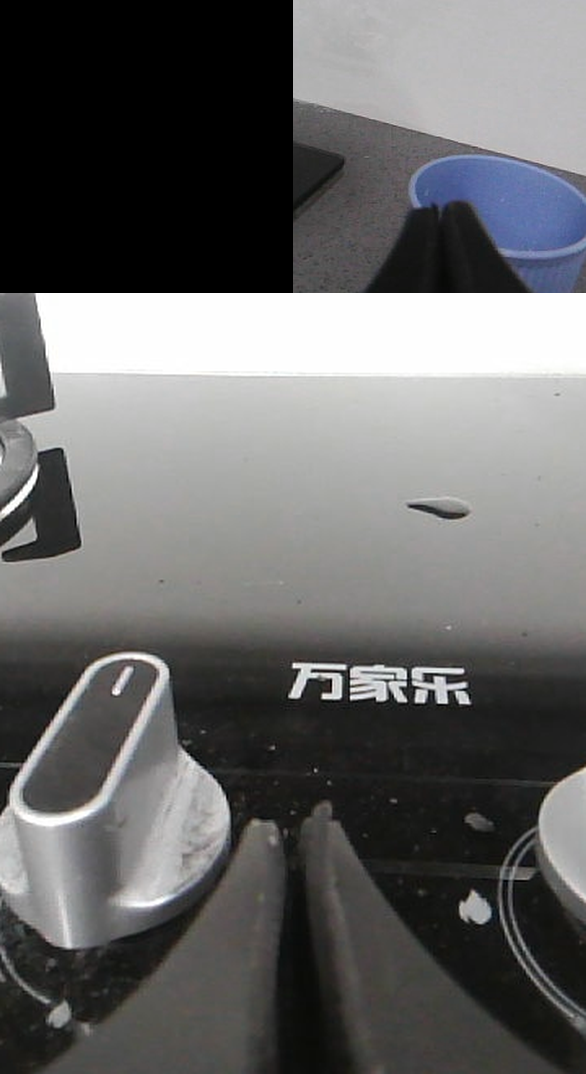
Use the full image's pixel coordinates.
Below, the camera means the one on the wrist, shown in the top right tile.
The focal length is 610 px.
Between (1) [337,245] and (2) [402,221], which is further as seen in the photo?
(2) [402,221]

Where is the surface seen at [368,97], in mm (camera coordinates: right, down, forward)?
(-69, -47, 581)

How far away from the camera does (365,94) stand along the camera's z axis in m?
0.58

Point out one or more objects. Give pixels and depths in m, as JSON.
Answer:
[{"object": "cup", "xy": [507, 216], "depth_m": 0.299}]

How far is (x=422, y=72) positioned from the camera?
0.56 m

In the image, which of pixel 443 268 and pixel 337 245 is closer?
pixel 443 268

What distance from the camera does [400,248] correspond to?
3.78 inches

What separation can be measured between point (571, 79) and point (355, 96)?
20.6cm

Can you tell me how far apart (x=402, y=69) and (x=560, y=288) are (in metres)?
0.35

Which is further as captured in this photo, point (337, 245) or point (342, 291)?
point (337, 245)

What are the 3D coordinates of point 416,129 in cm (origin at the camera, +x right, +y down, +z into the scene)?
(-2.2, -1.6, 57.9)

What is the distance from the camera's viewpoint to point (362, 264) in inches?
15.14

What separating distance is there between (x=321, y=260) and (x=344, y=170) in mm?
117

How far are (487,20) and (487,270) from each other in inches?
17.64

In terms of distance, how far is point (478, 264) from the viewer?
9.0cm

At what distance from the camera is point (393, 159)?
20.31 inches

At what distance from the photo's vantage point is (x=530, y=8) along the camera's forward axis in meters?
0.50

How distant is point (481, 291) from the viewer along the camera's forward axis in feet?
0.27
